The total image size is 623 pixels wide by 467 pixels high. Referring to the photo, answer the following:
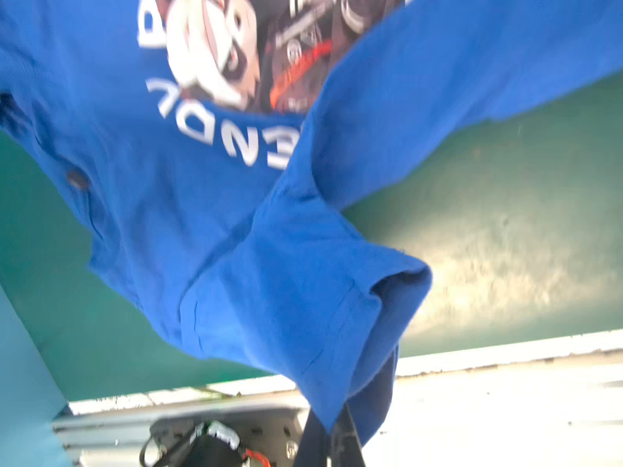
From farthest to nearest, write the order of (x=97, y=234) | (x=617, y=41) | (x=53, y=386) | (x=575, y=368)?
(x=53, y=386), (x=97, y=234), (x=575, y=368), (x=617, y=41)

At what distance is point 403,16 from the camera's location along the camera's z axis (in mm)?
144

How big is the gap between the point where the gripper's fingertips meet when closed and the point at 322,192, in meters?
0.119

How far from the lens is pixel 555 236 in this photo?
15.8cm

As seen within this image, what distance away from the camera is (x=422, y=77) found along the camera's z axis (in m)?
0.151

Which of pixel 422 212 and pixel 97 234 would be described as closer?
pixel 422 212

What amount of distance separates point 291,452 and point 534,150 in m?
0.302

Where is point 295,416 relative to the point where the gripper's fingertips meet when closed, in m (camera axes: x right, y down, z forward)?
(-0.020, 0.107, 0.148)

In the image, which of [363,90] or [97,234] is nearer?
[363,90]

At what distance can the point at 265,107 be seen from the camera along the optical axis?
197 mm

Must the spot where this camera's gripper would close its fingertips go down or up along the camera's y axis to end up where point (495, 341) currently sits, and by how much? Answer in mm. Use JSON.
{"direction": "down", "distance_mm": 23}

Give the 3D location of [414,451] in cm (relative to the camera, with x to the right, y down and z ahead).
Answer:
(9.5, 18.8, 23.1)

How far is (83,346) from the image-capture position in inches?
14.13

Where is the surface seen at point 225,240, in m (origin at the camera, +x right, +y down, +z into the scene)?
(-0.073, 0.006, 0.229)

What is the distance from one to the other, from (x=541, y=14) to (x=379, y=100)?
3.44 inches

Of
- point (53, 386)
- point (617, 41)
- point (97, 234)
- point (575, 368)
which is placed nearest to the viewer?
point (617, 41)

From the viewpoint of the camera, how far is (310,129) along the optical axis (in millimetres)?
162

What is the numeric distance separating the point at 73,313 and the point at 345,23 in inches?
16.87

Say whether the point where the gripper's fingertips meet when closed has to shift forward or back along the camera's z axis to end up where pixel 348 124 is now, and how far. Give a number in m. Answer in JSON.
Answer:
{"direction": "forward", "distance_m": 0.074}

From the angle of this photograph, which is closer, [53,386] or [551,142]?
[551,142]

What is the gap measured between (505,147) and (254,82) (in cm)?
17.6

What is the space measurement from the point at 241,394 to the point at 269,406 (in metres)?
0.036

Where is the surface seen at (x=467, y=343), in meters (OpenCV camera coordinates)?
(0.121, 0.079, 0.193)

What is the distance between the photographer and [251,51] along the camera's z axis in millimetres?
195

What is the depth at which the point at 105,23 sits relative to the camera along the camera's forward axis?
22.0 centimetres

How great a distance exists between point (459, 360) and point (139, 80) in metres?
0.332

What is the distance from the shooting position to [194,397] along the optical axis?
31.2 centimetres
